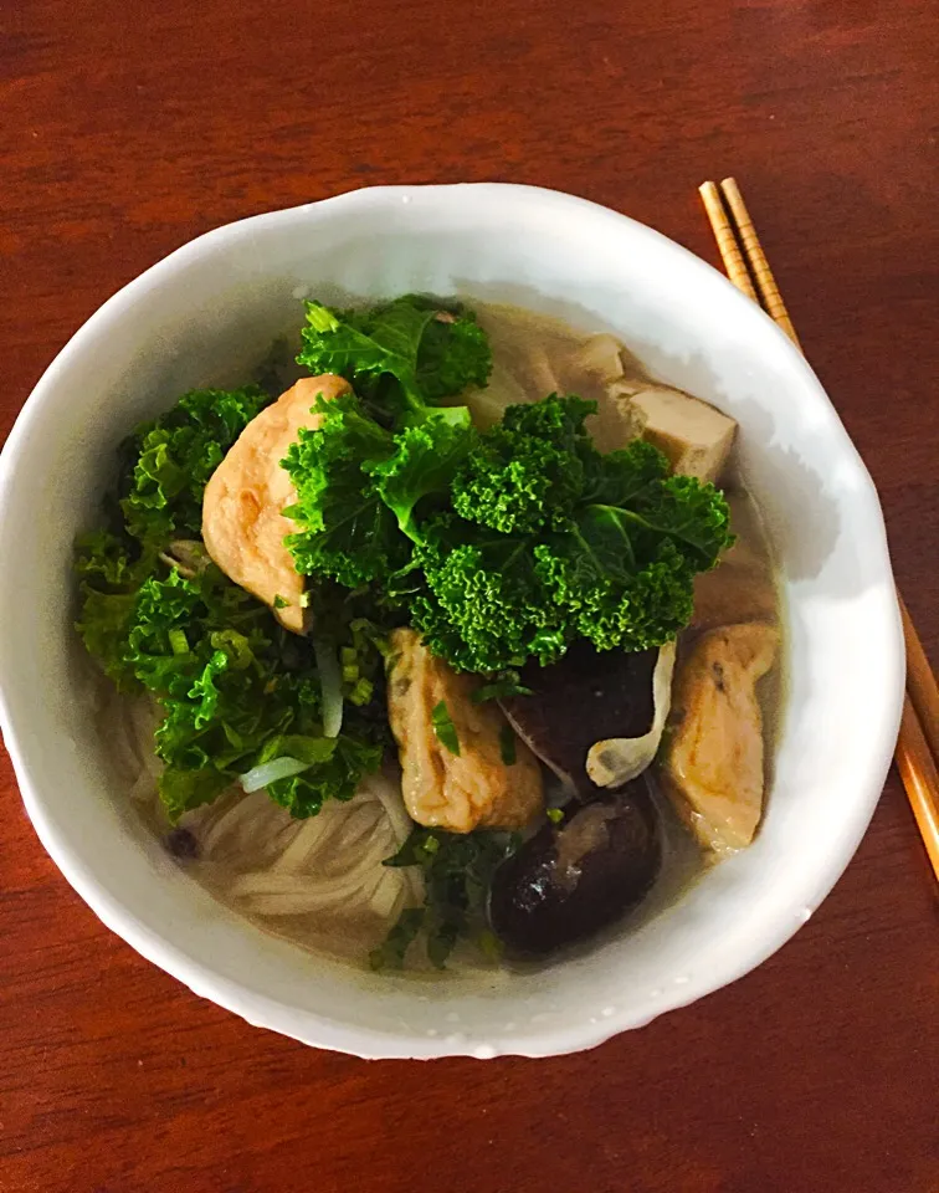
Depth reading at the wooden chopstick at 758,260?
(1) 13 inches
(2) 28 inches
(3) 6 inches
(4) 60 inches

1

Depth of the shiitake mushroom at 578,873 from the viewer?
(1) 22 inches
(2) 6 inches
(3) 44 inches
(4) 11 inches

4

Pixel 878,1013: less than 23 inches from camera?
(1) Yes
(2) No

1

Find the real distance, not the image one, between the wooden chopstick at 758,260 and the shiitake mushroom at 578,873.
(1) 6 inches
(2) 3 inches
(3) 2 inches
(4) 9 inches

1

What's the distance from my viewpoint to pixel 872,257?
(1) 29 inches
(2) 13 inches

2

